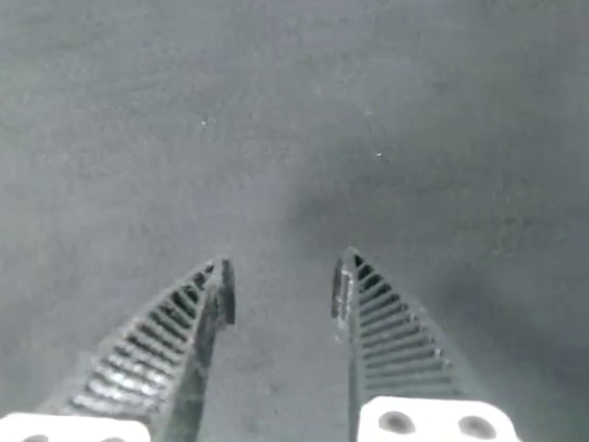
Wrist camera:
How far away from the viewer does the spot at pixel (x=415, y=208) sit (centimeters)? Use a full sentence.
The range from the camera to the spot at pixel (x=415, y=208) is 16.1 cm.
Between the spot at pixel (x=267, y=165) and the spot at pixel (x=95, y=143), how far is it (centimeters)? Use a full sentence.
The spot at pixel (x=95, y=143) and the spot at pixel (x=267, y=165) sit about 6.9 cm from each other.
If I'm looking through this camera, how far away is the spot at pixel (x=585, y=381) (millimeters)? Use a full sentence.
From the viewpoint of this photo, the spot at pixel (x=585, y=381) is 150 mm away.
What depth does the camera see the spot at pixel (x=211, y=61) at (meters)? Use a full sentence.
The z-distance from the camera to the spot at pixel (x=211, y=61) is 0.177 m.
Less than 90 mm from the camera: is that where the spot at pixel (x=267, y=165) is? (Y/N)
N
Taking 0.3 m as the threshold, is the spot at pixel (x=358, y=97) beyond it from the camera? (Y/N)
N
